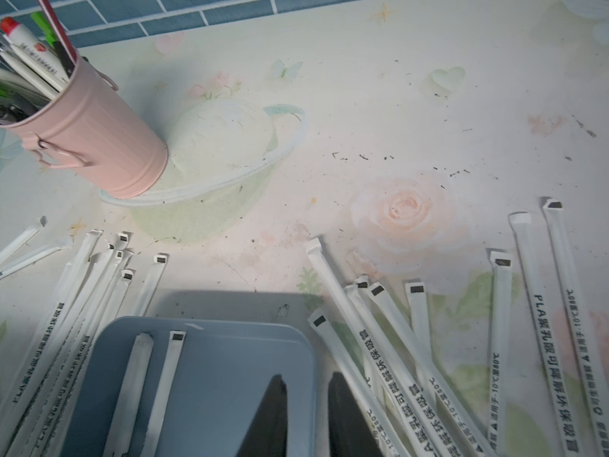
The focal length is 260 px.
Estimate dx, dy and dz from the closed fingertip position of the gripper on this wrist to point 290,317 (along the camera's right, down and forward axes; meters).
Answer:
(-0.012, 0.021, 0.135)

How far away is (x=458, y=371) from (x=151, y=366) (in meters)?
0.260

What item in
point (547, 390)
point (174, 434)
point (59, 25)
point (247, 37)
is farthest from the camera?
point (247, 37)

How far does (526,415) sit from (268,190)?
27.3 cm

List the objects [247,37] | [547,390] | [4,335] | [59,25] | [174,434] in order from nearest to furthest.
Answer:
[547,390] < [174,434] < [59,25] < [4,335] < [247,37]

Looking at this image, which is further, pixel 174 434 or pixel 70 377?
pixel 70 377

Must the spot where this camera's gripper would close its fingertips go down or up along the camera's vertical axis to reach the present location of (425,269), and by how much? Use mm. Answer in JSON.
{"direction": "up", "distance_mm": 20}

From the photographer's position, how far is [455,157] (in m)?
0.262

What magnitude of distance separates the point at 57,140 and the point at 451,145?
381mm

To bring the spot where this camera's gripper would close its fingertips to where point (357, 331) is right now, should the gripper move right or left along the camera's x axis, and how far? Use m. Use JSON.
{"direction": "right", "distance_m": 0.044}

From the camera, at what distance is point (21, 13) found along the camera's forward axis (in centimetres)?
49.1

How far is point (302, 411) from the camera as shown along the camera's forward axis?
0.647ft

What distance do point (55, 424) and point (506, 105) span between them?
533 millimetres

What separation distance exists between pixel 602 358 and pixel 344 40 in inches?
15.89

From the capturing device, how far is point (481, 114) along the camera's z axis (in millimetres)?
276

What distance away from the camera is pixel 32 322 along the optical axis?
0.922 feet

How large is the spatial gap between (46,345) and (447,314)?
0.396 meters

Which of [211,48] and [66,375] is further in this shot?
[211,48]

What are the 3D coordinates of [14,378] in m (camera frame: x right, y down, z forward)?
(-0.302, 0.145, 0.257)

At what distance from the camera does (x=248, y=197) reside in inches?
11.40

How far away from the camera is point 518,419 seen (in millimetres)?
174

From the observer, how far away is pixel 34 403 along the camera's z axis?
241 mm

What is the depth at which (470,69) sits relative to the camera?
0.991ft

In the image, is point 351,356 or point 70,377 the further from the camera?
point 70,377

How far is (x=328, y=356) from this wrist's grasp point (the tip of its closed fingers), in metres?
0.127

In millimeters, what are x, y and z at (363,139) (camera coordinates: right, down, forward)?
(66, -92, 291)

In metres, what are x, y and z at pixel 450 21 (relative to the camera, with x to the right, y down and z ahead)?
(0.186, -0.245, 0.337)
